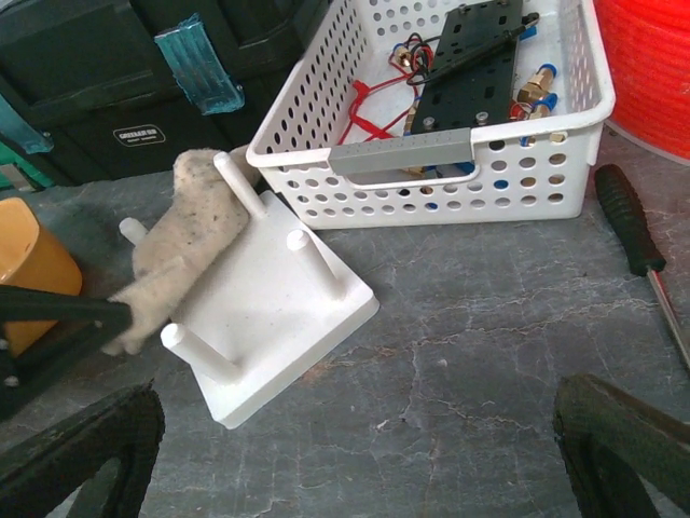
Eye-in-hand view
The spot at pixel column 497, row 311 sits 24 centimetres from the camera.
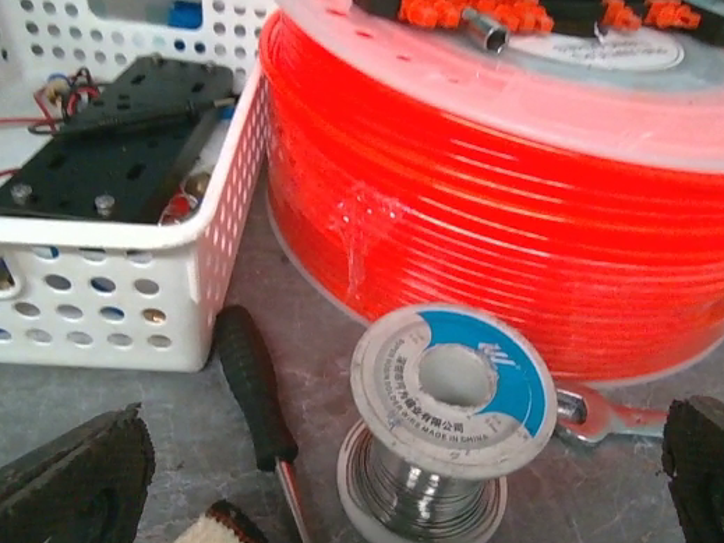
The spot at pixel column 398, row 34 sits 22 centimetres from the camera.
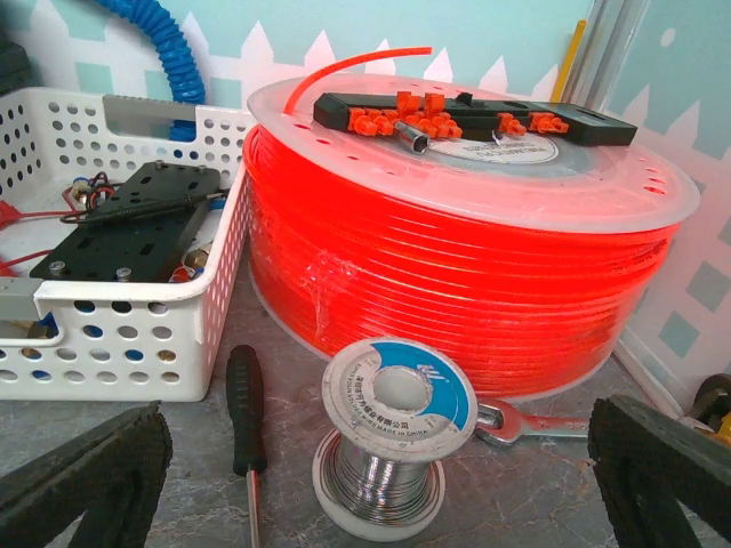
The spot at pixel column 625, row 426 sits 8 centimetres from the camera.
